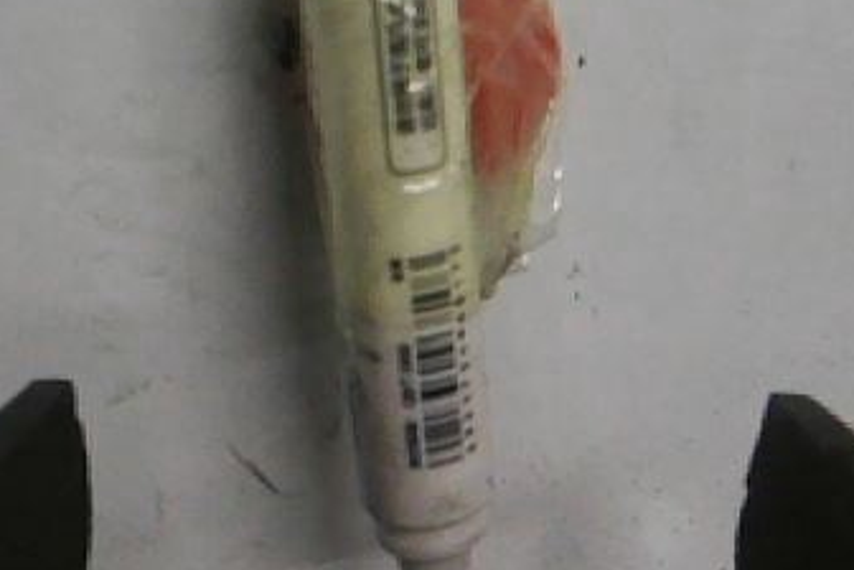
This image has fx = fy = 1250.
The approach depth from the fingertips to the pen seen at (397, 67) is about 0.019 m.
